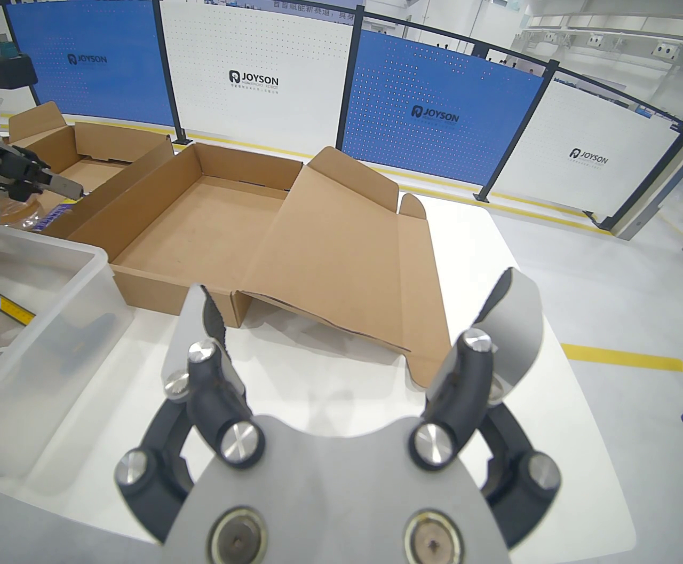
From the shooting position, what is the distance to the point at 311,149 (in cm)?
241.6

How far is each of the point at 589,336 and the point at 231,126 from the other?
318.3cm

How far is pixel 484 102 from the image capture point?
196.9 cm

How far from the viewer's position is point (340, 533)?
4.6cm

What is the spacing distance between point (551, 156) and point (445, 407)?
3.006 m

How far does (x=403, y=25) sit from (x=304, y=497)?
2577 mm

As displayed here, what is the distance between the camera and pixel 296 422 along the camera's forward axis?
9.63 inches

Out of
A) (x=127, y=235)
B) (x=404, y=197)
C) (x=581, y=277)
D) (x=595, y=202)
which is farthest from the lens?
(x=595, y=202)

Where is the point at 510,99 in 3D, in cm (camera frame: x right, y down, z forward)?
(135.2, -136.1, 192.3)

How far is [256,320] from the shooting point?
1.024 ft

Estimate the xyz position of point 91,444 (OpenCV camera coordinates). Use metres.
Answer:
(-0.219, 0.152, 0.203)

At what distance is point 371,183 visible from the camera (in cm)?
49.1

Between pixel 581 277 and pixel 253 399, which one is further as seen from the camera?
pixel 581 277

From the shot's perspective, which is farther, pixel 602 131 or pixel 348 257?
pixel 602 131

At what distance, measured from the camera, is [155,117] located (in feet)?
7.493

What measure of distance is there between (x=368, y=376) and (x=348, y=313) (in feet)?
0.243

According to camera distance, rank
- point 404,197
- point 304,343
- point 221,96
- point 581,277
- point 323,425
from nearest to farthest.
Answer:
1. point 323,425
2. point 304,343
3. point 404,197
4. point 581,277
5. point 221,96

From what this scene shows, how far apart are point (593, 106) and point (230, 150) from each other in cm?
283.8

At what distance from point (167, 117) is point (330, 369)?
299.2 centimetres

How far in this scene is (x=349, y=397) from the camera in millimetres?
268

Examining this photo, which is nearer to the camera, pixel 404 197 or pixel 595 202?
pixel 404 197

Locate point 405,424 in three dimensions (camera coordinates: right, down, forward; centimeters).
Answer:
(1.6, 3.7, 6.1)

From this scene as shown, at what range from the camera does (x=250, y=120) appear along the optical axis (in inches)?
89.07
